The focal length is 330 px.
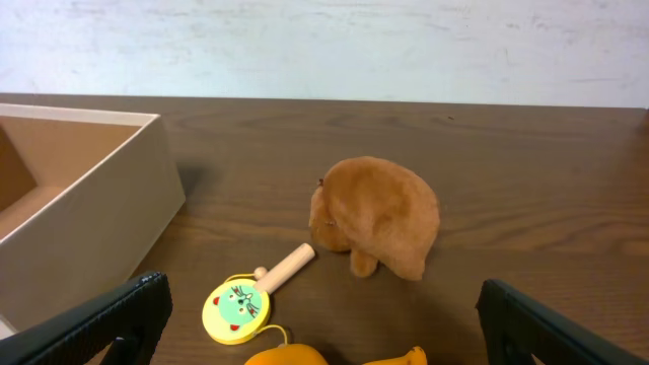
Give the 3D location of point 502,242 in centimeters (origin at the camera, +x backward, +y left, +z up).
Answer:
(-31.0, -17.1, -5.8)

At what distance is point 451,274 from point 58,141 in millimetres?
395

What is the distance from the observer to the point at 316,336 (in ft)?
0.773

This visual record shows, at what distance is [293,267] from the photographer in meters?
0.270

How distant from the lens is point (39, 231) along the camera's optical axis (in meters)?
0.198

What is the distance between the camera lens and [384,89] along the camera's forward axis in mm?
580

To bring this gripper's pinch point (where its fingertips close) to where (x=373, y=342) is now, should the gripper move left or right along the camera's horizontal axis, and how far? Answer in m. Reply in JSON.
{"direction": "right", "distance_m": 0.037}

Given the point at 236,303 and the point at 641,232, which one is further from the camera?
the point at 641,232

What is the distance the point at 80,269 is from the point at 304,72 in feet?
1.452

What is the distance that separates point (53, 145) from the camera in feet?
1.087

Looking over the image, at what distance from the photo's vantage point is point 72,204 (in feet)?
0.719

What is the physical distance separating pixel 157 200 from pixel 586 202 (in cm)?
44.9

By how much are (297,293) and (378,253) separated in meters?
0.072

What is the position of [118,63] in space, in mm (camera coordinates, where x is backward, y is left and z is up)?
(-571, 356, 206)

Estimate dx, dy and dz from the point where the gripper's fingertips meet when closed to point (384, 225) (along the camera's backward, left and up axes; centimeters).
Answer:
(-15.0, -4.7, 0.2)

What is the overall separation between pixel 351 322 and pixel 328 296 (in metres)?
0.028

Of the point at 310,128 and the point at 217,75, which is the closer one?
the point at 310,128

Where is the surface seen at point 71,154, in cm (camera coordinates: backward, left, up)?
(-33.4, 25.6, 2.7)

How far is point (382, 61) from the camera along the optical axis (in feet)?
1.810

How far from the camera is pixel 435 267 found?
28.6 cm

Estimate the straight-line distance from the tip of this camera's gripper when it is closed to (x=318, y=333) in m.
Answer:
0.162

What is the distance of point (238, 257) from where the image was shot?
295 mm

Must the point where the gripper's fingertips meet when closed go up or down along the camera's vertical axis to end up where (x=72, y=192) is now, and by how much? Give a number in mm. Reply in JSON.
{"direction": "up", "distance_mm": 28}

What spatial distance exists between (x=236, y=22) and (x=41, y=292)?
0.458m

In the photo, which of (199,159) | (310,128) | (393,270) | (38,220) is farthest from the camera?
(310,128)

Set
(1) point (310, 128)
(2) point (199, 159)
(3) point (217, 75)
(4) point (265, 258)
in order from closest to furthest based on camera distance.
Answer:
1. (4) point (265, 258)
2. (2) point (199, 159)
3. (1) point (310, 128)
4. (3) point (217, 75)

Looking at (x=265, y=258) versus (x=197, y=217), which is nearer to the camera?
(x=265, y=258)
